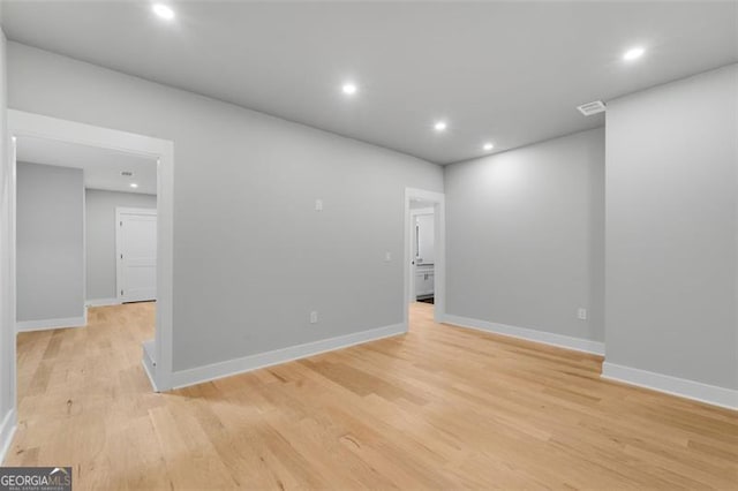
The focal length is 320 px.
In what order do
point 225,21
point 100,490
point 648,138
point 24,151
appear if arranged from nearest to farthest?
point 100,490
point 225,21
point 648,138
point 24,151

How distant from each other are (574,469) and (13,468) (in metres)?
3.12

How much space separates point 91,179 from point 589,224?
8067 millimetres

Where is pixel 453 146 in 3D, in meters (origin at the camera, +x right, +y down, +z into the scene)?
(1.21, -1.40, 4.54)

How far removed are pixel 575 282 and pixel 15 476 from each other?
200 inches

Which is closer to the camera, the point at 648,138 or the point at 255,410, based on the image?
the point at 255,410

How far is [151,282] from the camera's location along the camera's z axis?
750 centimetres

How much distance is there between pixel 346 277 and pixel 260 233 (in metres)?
1.27

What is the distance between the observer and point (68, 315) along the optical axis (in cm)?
503

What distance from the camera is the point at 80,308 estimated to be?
5121 millimetres

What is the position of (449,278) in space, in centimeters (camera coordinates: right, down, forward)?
(136, 56, 542)

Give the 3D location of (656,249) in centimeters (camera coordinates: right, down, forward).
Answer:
(258, 4, 286)

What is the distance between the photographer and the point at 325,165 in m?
3.93

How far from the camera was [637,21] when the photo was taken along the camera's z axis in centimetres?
203

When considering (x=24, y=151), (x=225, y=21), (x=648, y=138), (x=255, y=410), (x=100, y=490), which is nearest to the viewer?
(x=100, y=490)

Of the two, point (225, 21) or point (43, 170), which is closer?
point (225, 21)

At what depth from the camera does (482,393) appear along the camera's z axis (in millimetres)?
2758

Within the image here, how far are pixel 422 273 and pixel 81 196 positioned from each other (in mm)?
6902

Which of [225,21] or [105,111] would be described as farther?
[105,111]

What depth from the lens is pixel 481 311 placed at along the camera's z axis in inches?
195

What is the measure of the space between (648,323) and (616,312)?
0.24 m

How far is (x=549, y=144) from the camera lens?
4.23 meters

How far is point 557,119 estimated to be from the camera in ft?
11.7
